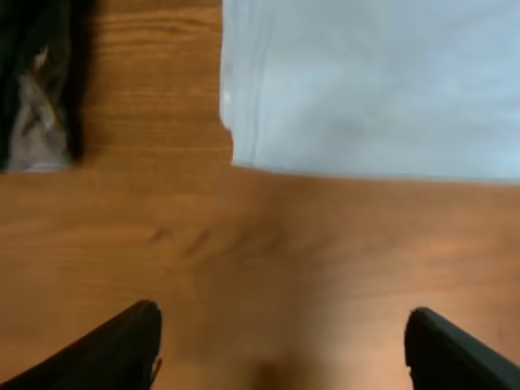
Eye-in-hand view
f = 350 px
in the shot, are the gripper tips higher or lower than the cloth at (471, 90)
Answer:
Lower
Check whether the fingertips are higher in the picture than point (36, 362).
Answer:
Yes
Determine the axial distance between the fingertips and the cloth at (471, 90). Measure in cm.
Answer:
~14.9 cm
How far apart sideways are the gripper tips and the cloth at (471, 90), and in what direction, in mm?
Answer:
Right: 114 mm
